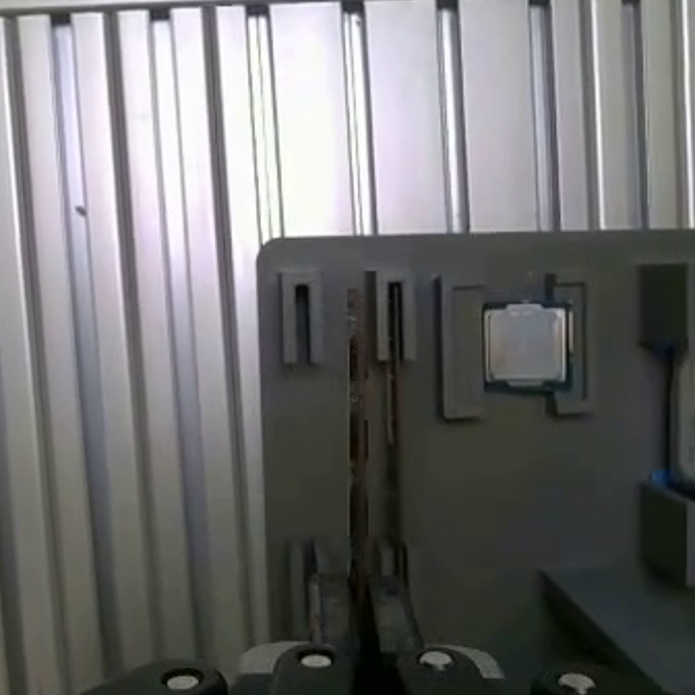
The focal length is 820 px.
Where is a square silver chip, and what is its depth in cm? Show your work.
Position in the image: (526, 331)
Endpoints: (487, 345), (567, 345)
Size in the image = 567 - 487 = 80 px
Actual size ≈ 3.3 cm
Distance from the camera = focal length * actual size / size in the image = 820 * 3.3 / 80 = 33.8 cm
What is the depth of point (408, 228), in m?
0.338
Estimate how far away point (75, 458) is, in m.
0.336
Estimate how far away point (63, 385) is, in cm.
33.4
